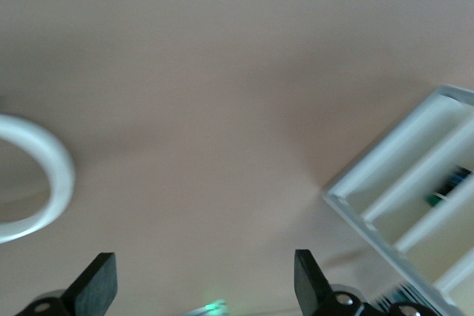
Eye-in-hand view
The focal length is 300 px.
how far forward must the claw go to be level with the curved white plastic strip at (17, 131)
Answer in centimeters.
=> Roughly 17.9 cm.
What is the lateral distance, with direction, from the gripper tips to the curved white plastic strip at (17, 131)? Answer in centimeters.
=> Left: 22.4 cm.
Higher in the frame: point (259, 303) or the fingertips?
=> The fingertips.
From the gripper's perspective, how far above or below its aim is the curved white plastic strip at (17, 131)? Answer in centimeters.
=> Up: 6.0 cm.
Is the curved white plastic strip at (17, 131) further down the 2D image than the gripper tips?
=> No.
